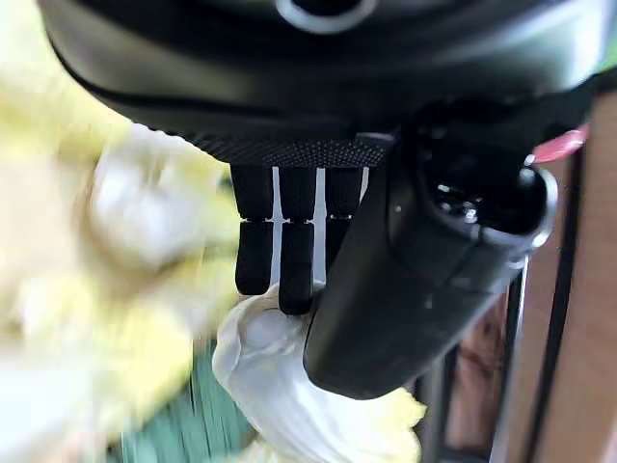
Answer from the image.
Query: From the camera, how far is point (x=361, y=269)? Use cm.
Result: Around 6.2 cm.
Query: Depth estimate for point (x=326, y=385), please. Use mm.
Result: I'd estimate 98 mm.
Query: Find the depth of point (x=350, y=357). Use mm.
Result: Approximately 81 mm.
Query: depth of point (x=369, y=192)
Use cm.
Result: About 6.0 cm.
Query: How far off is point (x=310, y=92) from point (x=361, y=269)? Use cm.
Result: Just about 3.5 cm.
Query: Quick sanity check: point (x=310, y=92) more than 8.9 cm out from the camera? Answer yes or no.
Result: no
